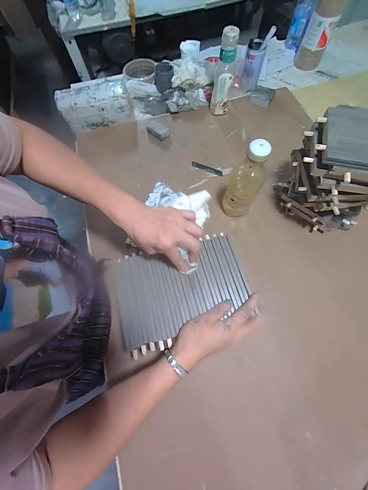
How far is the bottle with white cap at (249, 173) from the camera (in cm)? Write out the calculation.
Edges: (266, 140), (227, 215)
Real size ≈ 18.8 cm
Apparent size = √((266 - 227)² + (215 - 140)²) = 85 px
Focal length ≈ 210 px
Depth = focal length · real size / apparent size = 210 · 18.8 / 85 = 46.4 cm
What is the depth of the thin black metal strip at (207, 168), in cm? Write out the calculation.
Edges: (191, 164), (222, 174)
Real size ≈ 9.8 cm
Apparent size = √((222 - 191)² + (174 - 164)²) = 33 px
Depth = focal length · real size / apparent size = 210 · 9.8 / 33 = 62.4 cm
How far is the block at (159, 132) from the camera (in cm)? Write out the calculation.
Edges: (147, 122), (169, 136)
Real size ≈ 8.4 cm
Apparent size = √((169 - 147)² + (136 - 122)²) = 26 px
Depth = focal length · real size / apparent size = 210 · 8.4 / 26 = 67.8 cm
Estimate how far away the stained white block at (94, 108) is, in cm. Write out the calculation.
Edges: (58, 112), (129, 96)
Real size ≈ 23.0 cm
Apparent size = √((129 - 58)² + (112 - 96)²) = 73 px
Depth = focal length · real size / apparent size = 210 · 23.0 / 73 = 66.2 cm
